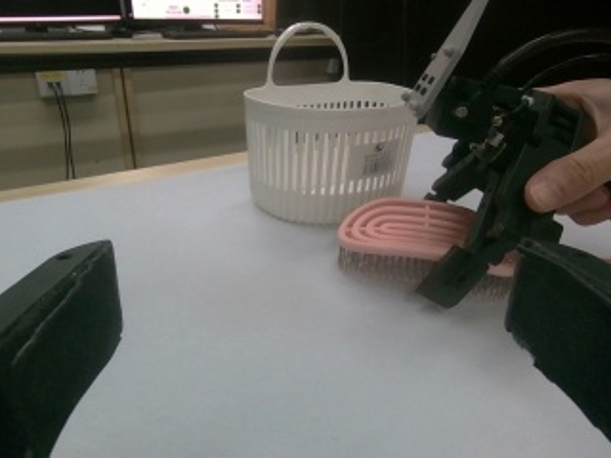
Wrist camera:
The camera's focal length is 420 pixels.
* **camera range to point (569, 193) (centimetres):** 21
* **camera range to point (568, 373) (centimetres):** 8
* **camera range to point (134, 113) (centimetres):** 142
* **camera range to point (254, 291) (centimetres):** 28
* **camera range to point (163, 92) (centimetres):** 145
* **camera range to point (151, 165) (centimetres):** 154
